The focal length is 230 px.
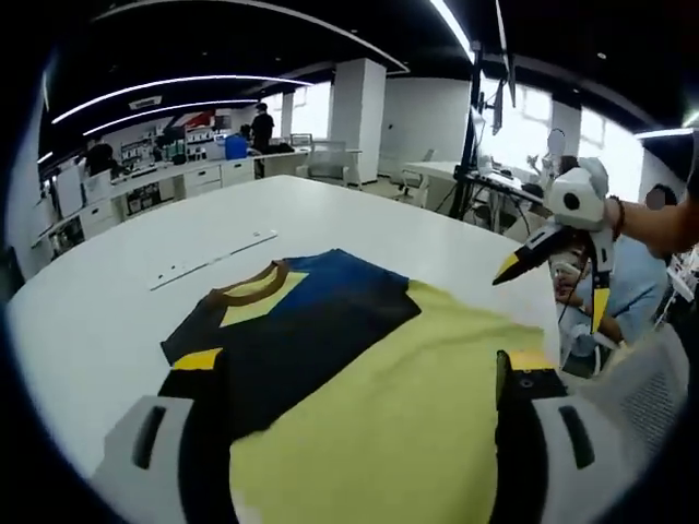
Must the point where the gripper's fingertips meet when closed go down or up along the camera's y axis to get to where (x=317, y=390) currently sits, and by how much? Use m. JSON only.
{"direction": "down", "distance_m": 0.074}

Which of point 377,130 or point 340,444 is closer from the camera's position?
point 340,444

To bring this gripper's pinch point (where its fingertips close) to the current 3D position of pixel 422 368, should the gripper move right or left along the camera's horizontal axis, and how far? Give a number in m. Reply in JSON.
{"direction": "right", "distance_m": 0.069}

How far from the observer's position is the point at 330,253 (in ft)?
1.35

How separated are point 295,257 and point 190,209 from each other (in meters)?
0.53

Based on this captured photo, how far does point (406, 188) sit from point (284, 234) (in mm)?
2888

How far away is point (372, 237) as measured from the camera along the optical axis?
49.7cm

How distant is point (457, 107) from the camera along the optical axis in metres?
3.48

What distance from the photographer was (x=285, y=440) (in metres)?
0.14

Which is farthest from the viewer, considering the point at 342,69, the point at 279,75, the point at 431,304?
the point at 279,75

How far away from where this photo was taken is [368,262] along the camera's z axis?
389 mm

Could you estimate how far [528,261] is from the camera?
0.24 meters

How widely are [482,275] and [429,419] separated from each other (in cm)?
30.7

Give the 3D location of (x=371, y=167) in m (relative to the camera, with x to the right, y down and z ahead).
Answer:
(0.236, -1.802, 4.357)

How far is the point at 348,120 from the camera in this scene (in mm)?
3775

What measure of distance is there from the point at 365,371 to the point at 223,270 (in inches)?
11.43

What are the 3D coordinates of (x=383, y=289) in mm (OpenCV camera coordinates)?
(34, 46, 328)

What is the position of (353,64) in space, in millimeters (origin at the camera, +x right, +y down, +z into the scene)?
(-125, -3604, 3190)

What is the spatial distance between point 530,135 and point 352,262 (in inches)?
177.59

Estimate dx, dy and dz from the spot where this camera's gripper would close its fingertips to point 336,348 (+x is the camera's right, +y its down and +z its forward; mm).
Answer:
(-23, 48, 112)

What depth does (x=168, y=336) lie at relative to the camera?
0.20 meters

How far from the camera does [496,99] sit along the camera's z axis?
108.6 centimetres

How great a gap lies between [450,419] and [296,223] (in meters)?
0.50

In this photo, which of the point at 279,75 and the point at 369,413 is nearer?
the point at 369,413

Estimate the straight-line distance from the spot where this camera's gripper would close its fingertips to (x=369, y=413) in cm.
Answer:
10.3

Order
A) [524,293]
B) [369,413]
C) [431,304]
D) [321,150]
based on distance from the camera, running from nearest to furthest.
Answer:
[369,413], [431,304], [524,293], [321,150]
